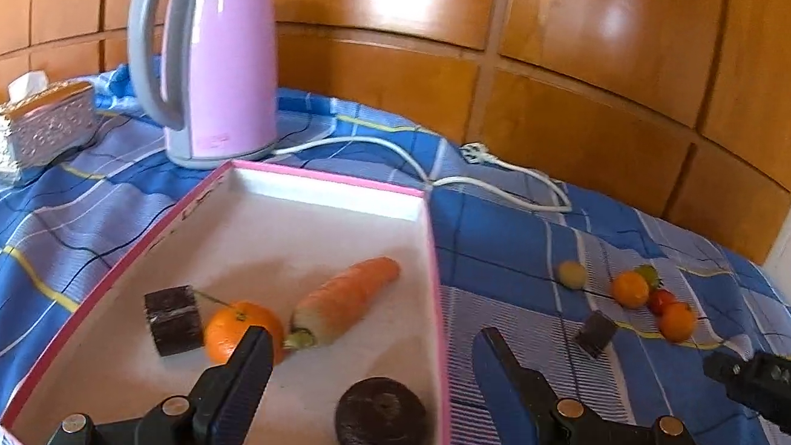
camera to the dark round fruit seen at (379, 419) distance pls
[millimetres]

143

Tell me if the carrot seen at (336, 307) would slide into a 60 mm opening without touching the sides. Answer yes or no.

yes

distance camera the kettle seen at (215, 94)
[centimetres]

34.3

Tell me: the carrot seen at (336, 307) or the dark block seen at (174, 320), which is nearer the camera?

dark block

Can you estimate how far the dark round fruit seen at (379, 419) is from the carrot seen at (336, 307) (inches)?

2.7

